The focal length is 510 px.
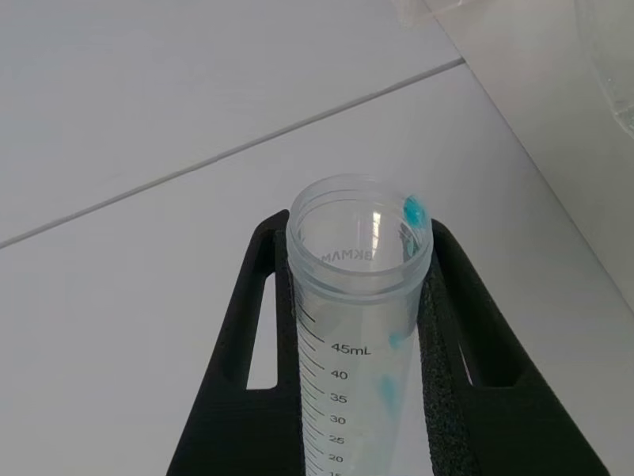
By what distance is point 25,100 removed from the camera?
18.51 inches

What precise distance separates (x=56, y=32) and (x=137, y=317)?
0.314 m

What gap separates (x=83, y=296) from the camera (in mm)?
388

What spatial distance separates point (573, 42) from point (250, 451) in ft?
1.065

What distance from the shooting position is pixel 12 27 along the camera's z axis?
1.669 ft

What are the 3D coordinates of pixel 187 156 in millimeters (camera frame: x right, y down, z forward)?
(-108, -68, 426)

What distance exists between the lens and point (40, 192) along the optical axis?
429 mm

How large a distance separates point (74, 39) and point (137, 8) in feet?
0.223

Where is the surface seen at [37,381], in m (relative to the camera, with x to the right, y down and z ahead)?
(-0.204, 0.104, 0.366)

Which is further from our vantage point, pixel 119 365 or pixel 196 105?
pixel 196 105

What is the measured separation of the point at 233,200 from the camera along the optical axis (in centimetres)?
40.4

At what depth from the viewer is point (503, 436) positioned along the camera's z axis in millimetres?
70

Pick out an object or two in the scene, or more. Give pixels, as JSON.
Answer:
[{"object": "clear test tube", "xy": [358, 317]}]

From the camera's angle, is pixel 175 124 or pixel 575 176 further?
pixel 175 124

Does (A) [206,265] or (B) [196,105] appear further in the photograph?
(B) [196,105]

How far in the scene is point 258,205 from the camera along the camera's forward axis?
39.9cm

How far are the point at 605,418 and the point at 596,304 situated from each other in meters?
0.074

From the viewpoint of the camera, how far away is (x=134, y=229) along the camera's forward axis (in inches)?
15.98
